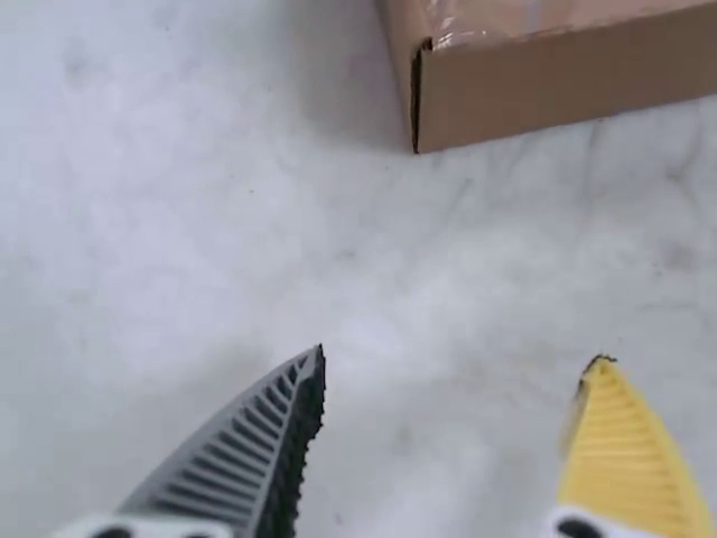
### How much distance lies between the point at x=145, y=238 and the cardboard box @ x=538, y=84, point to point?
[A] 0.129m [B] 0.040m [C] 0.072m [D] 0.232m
[A] 0.129m

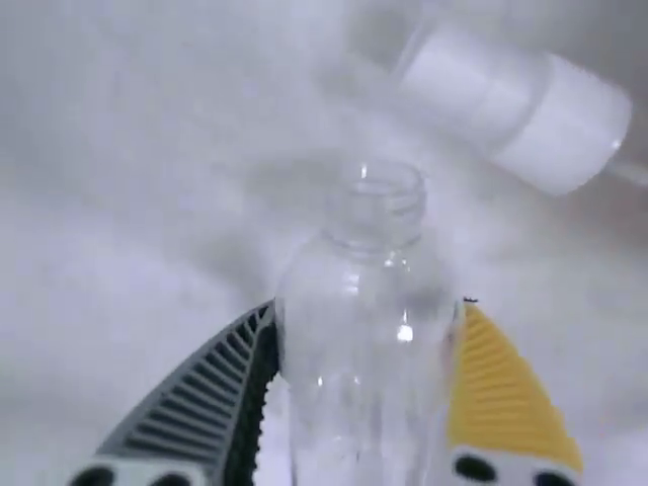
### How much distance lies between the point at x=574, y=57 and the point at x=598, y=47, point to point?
0.005m

